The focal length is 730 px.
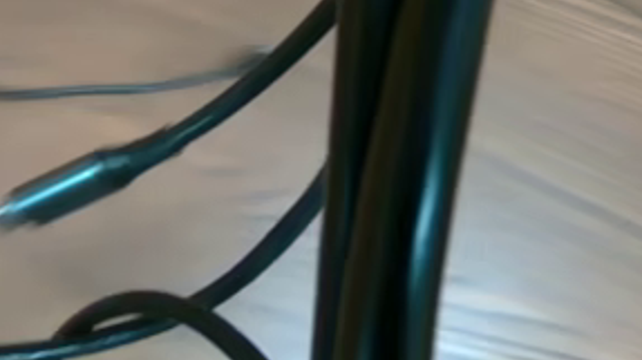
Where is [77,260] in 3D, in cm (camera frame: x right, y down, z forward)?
(-15.3, 5.1, 45.9)

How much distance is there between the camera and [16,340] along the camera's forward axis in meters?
0.441

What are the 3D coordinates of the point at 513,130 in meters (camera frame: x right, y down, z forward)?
(0.141, -0.035, 0.529)

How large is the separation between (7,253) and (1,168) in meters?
0.055

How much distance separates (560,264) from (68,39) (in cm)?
37.1

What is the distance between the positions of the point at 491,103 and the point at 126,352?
30.5 centimetres

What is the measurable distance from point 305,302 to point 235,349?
0.054 meters

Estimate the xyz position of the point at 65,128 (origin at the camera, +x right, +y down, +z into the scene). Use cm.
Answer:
(-16.5, -3.3, 48.1)

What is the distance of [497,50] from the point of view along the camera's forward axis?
0.545 m

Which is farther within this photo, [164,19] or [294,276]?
[164,19]

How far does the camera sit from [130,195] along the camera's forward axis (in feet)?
1.559

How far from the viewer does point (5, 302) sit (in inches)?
17.58

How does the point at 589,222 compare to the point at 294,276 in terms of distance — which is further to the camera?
the point at 589,222

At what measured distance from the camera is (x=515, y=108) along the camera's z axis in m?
0.534

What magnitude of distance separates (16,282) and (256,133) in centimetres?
17.9

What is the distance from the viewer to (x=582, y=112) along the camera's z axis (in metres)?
0.541

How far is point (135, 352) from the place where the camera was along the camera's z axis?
0.449 m

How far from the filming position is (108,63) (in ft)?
1.635

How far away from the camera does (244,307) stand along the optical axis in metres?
0.466

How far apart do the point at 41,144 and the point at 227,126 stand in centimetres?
11.9
